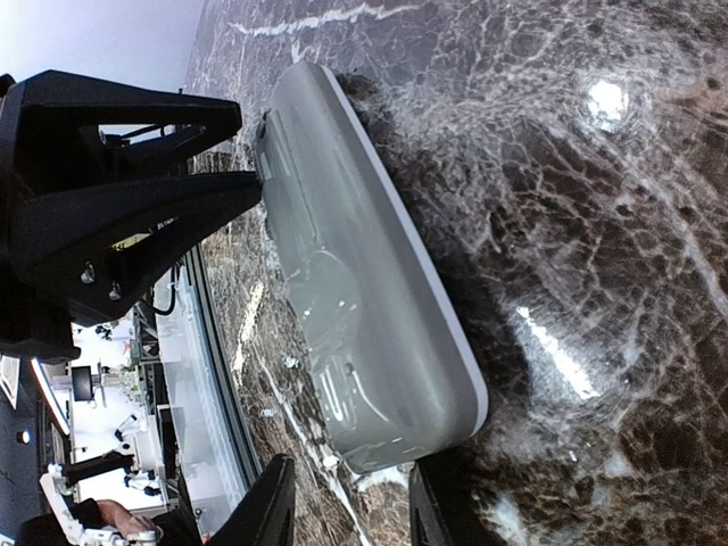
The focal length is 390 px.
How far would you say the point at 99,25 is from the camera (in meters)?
0.434

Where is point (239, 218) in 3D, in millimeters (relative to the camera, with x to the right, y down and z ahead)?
(-69, -34, 230)

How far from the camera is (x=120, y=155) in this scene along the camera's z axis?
138 millimetres

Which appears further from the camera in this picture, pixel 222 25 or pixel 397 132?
pixel 222 25

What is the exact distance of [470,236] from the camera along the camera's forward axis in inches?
3.27

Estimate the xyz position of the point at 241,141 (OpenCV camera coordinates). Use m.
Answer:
(-0.070, -0.083, 0.229)

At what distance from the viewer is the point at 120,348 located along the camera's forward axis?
2938mm

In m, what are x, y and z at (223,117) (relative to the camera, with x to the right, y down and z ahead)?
(-0.047, -0.057, 0.129)

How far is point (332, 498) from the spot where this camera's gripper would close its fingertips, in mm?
61

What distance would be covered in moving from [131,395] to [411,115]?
140.13 inches

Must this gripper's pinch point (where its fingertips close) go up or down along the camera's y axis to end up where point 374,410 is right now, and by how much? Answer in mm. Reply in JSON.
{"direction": "up", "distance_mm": 24}

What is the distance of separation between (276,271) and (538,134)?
0.135 metres

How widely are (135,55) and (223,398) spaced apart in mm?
567

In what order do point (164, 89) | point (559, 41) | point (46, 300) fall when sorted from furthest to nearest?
point (164, 89), point (46, 300), point (559, 41)

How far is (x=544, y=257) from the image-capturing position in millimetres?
67

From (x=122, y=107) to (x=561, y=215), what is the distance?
128mm

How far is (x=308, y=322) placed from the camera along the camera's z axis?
0.327 feet

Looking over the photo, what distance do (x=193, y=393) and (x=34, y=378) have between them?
3.684 metres

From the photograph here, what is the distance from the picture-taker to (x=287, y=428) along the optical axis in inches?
6.93

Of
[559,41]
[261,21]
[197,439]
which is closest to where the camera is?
[559,41]

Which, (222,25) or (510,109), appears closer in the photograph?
(510,109)

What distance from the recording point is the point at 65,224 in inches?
3.28

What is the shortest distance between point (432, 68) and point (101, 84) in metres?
0.106

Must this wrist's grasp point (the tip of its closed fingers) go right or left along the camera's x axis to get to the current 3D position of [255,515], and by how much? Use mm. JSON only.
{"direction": "left", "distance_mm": 20}

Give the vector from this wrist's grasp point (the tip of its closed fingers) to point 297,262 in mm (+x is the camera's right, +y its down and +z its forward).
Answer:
(-15, -55, 12)

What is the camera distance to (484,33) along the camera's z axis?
0.245 ft

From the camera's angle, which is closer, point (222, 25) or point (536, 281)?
point (536, 281)
